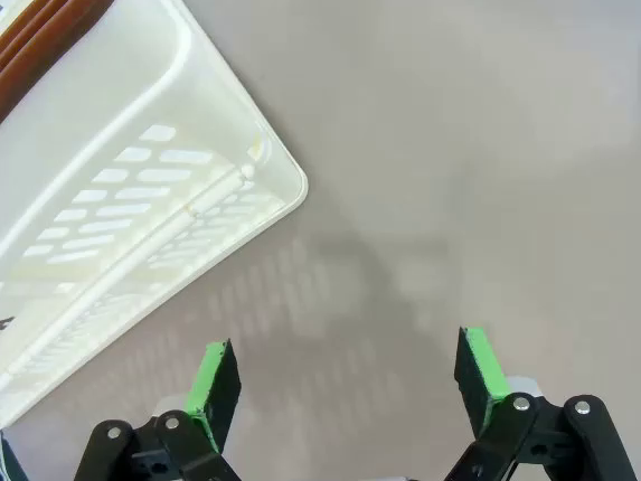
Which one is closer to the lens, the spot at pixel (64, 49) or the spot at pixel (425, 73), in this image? spot at pixel (64, 49)
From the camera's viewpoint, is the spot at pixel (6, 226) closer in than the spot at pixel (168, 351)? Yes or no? yes
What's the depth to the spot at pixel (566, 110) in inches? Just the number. 9.1
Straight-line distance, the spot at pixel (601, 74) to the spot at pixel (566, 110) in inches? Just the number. 1.9
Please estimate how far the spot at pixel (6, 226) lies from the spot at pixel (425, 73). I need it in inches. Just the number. 9.8
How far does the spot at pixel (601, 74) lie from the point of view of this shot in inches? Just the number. 8.9
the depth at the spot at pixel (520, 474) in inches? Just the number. 8.4
